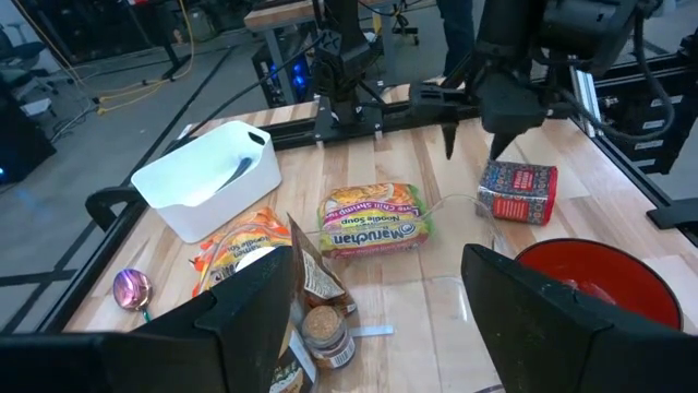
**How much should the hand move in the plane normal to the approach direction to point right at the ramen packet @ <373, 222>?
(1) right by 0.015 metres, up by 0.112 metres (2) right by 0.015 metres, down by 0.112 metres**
2

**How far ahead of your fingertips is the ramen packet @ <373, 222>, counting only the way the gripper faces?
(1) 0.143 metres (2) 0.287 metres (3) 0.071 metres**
2

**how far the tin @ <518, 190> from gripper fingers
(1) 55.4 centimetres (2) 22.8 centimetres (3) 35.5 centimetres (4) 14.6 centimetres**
3

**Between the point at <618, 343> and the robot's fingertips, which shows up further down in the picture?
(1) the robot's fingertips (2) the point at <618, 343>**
2

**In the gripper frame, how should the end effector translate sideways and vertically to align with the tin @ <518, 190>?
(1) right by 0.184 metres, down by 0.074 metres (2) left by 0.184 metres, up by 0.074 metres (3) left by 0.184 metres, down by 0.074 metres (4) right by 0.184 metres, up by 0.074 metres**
1

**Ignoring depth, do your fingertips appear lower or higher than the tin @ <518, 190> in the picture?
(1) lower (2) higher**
1

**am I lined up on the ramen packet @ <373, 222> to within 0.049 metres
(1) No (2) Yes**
1

